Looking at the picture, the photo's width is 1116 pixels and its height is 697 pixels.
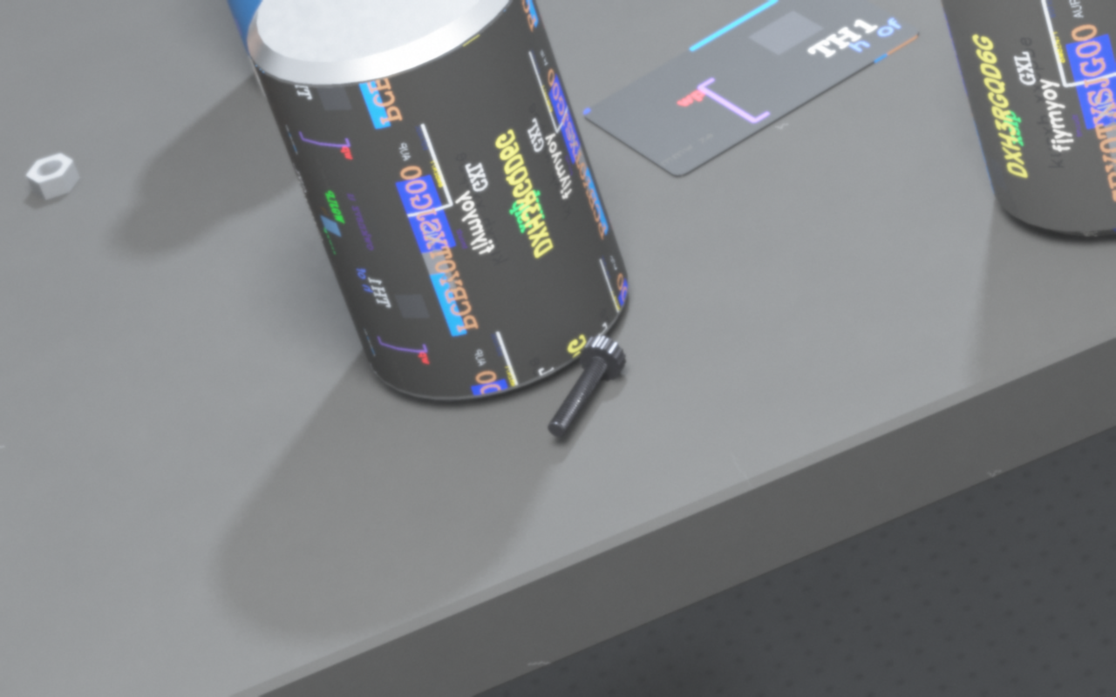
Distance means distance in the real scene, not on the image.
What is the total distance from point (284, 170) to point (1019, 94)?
26.0 centimetres

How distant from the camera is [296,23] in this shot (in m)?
1.07

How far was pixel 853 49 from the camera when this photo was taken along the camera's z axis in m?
1.20

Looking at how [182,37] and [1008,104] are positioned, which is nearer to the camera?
[1008,104]

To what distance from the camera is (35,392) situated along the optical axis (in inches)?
46.37

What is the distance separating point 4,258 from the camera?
1241 mm

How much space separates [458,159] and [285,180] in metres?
0.17

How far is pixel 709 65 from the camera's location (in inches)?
47.80

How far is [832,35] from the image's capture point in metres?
1.21

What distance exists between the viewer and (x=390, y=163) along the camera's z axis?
1065 mm

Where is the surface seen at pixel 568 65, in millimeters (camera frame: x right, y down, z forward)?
(3, -83, 1238)

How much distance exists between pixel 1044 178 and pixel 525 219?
134 millimetres

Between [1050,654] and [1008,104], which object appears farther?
[1050,654]

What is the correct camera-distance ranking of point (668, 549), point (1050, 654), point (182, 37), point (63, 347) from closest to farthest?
point (668, 549)
point (63, 347)
point (182, 37)
point (1050, 654)

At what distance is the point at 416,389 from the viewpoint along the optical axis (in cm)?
111.4

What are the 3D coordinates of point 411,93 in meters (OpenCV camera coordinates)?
(-0.037, -0.064, 1.053)

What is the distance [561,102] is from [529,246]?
38 millimetres

